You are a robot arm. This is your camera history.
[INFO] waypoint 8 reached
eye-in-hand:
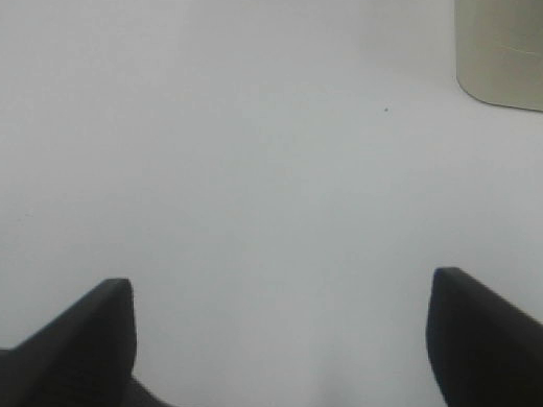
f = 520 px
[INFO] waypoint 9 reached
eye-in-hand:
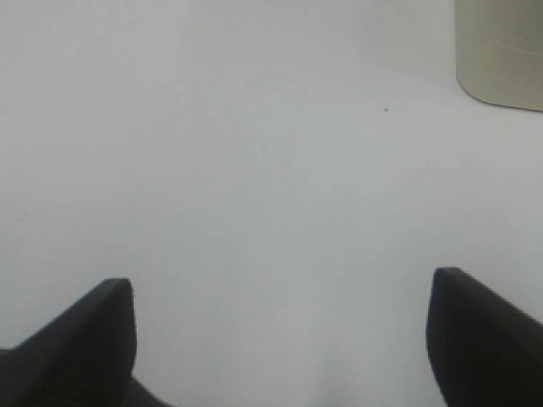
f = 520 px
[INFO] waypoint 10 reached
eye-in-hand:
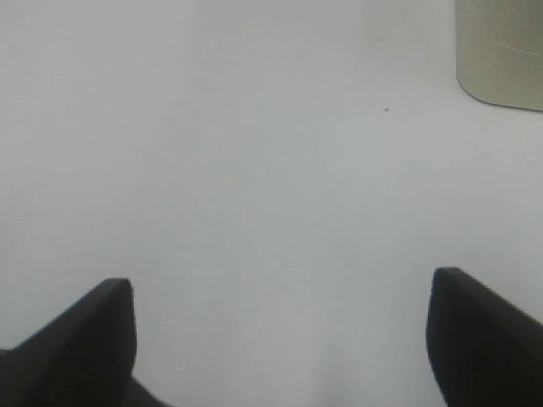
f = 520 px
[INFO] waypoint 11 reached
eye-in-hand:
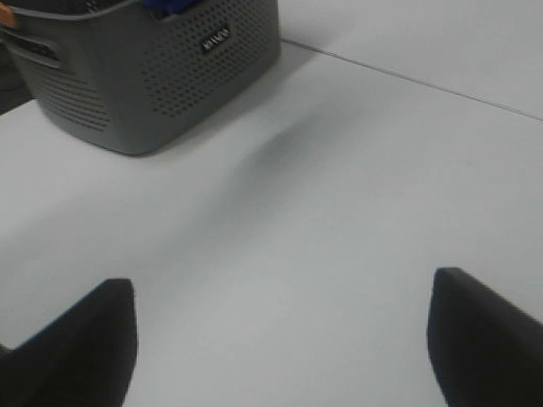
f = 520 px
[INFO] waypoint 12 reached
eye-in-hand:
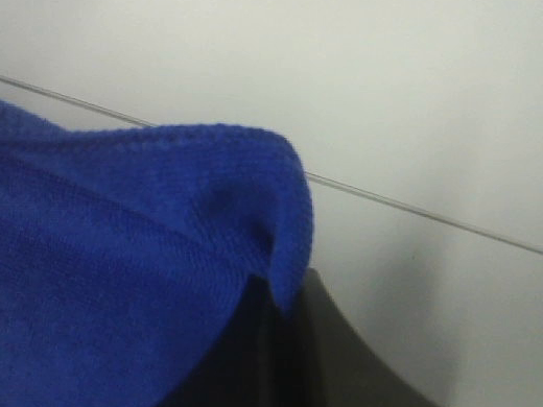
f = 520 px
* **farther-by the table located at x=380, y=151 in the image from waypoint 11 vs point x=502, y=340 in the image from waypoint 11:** 54.7cm
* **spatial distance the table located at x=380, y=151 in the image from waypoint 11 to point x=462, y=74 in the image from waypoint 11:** 21.3cm
